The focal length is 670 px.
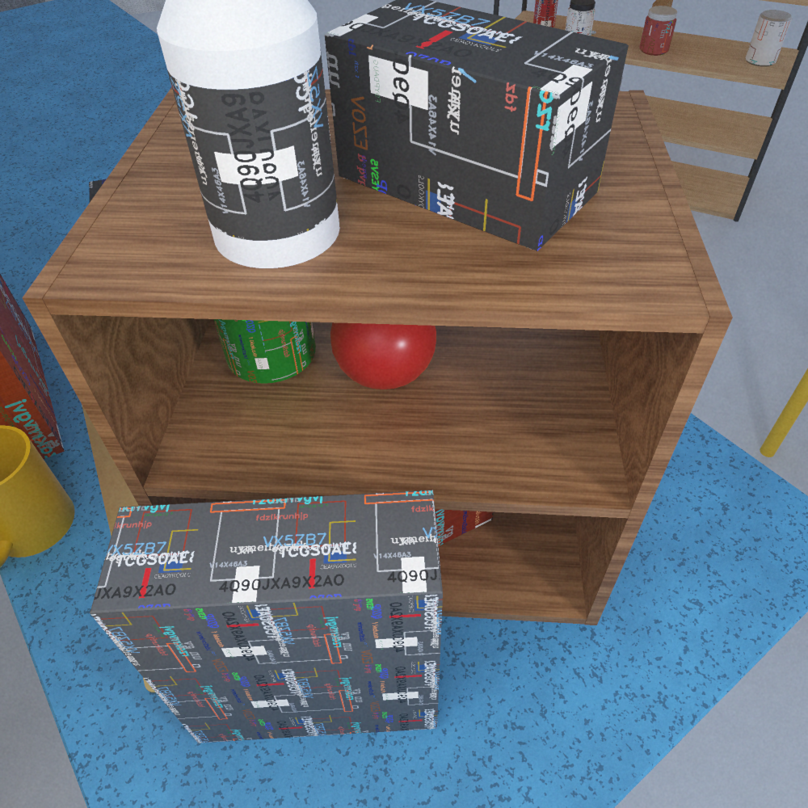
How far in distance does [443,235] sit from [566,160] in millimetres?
65

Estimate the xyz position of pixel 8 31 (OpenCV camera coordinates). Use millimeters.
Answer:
(-807, -759, 1374)

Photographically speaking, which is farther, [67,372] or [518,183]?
[67,372]

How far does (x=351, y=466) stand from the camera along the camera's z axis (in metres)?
0.415

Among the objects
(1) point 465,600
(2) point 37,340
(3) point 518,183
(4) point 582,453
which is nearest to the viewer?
(3) point 518,183

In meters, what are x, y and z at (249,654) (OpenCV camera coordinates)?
(-0.080, 0.130, 0.350)

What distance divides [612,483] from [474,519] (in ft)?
0.525

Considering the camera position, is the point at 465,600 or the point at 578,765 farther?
the point at 465,600

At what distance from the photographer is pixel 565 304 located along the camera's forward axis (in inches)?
11.40

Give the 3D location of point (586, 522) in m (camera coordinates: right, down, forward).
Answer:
(0.138, 0.090, 0.510)

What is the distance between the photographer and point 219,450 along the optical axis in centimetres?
42.6

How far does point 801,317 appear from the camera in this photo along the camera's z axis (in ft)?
5.359

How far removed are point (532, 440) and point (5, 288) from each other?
565 millimetres

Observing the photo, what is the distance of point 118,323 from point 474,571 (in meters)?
0.315

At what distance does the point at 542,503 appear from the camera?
0.393 m

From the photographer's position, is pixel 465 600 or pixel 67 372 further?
pixel 465 600

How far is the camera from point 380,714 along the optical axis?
429 millimetres

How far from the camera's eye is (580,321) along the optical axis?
0.947ft

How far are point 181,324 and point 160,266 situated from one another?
14.7 cm

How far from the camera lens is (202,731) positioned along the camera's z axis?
1.431 feet

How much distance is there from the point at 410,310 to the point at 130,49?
1303mm

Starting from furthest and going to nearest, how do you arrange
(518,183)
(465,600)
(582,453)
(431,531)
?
1. (465,600)
2. (582,453)
3. (431,531)
4. (518,183)

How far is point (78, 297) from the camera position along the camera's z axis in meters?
0.300
